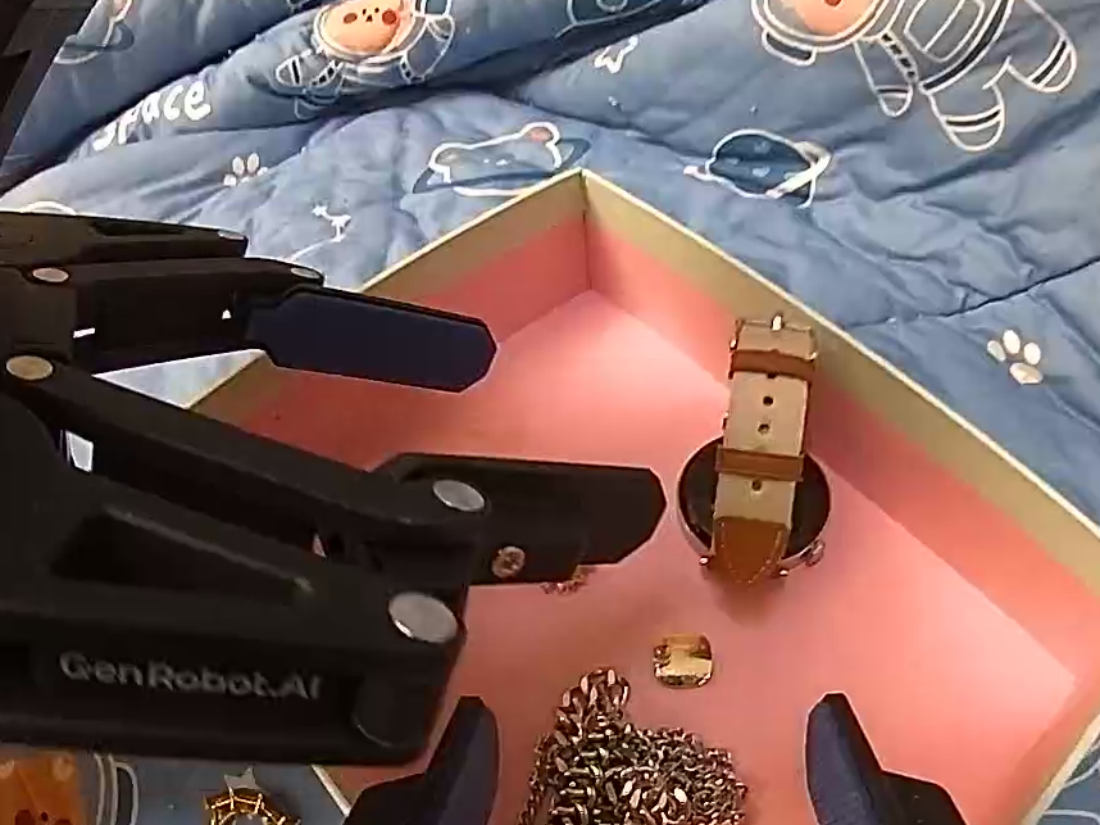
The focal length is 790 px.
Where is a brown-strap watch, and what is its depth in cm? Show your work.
Position in the image: (760, 459)
Opposite edges: (745, 582), (778, 316)
Size in the image = sqrt((778 - 745)^2 + (582 - 316)^2) = 268 px
True size: about 5.9 cm
Distance = focal length * true size / size in the image = 790 * 5.9 / 268 = 17.4 cm
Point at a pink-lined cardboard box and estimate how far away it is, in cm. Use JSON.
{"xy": [981, 621], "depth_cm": 19.0}
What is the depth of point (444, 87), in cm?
31.3
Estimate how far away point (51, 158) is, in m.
0.283
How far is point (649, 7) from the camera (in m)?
0.272
